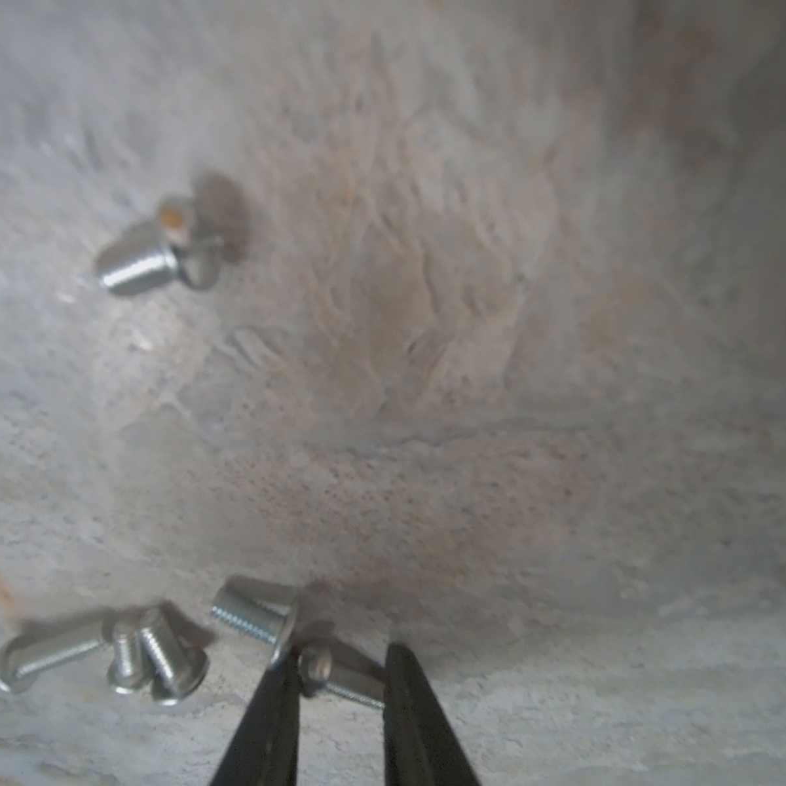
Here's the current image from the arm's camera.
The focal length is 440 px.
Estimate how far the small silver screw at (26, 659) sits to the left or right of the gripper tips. 2.5 in to the left or so.
